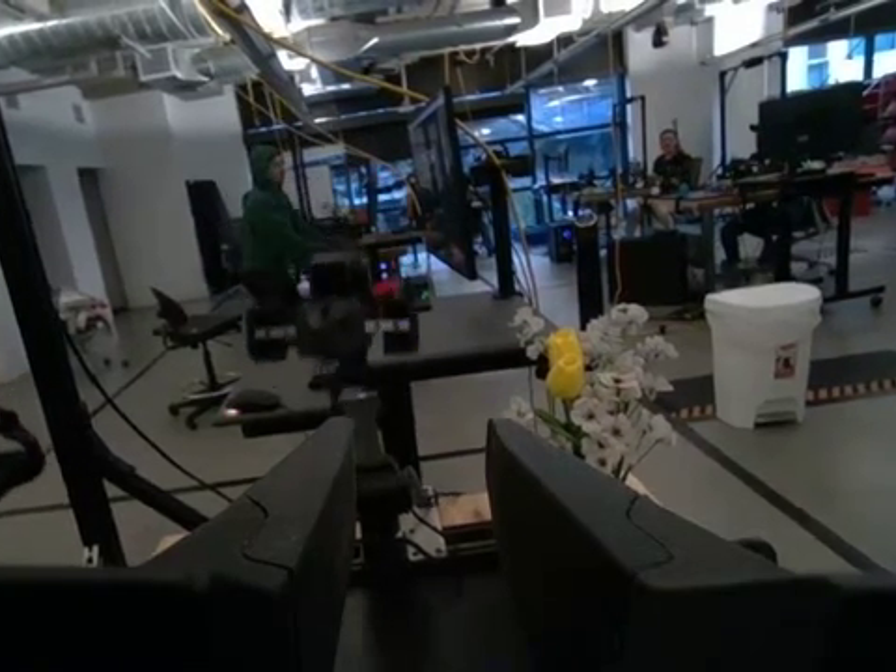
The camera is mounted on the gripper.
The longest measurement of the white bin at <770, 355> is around 0.63 m.
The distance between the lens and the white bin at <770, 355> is 2.64 m.
